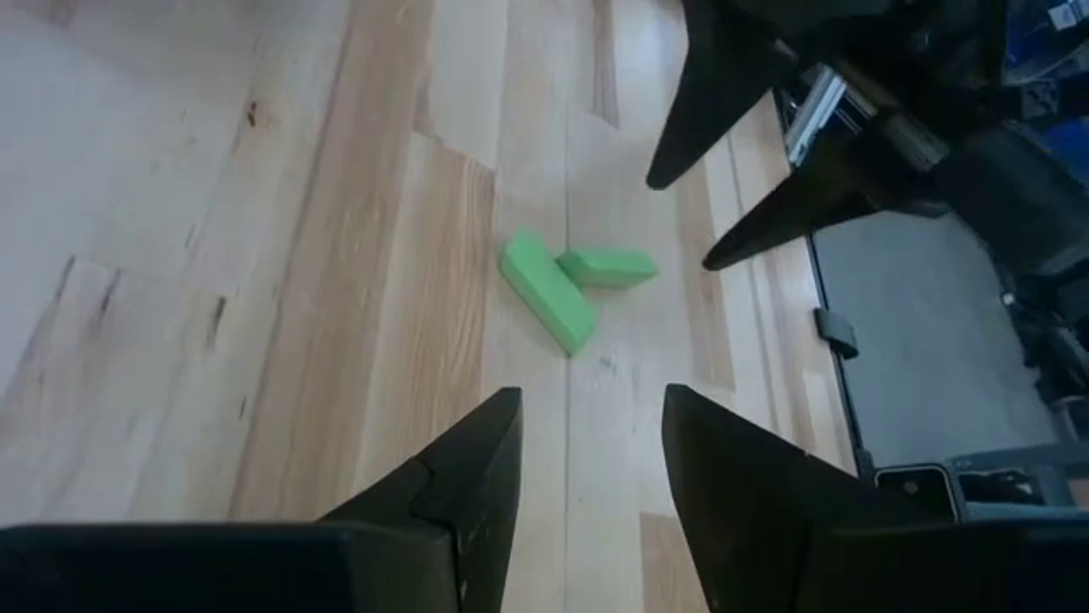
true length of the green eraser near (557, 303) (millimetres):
56
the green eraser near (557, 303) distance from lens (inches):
9.7
